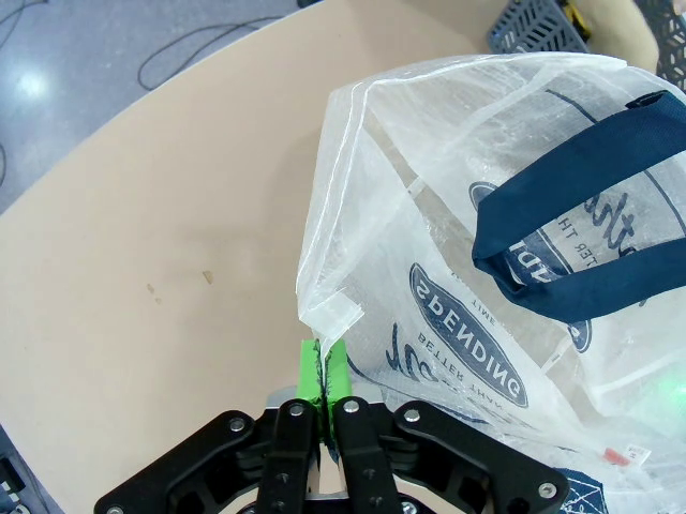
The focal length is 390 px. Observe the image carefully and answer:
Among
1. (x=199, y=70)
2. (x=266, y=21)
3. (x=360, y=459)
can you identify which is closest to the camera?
(x=360, y=459)

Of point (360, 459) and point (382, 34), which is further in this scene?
point (382, 34)

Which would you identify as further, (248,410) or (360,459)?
(248,410)

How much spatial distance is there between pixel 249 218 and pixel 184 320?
113 millimetres

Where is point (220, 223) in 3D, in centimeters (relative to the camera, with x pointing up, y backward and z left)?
(3.5, -34.0, 11.1)

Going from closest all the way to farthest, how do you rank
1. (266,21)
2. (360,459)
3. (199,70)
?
1. (360,459)
2. (199,70)
3. (266,21)

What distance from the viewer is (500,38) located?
0.33 metres

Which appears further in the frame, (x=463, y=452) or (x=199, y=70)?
(x=199, y=70)

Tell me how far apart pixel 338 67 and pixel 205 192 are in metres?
0.17

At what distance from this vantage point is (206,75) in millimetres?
330

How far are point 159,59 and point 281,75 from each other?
1.17 m

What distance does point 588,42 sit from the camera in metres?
0.34

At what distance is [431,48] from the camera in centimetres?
34.4

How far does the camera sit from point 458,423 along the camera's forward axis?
9.7 cm

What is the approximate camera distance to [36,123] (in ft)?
3.71

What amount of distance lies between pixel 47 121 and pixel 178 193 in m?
1.37

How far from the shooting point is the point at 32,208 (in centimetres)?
32.2

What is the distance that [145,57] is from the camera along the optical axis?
45.57 inches

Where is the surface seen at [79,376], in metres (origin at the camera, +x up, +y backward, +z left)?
(-0.121, -0.334, 0.279)

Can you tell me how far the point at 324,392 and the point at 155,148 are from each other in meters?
0.31

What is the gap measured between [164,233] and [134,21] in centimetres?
137.2

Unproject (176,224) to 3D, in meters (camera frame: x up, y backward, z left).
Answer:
(0.035, -0.336, 0.154)

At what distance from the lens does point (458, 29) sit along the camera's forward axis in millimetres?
345
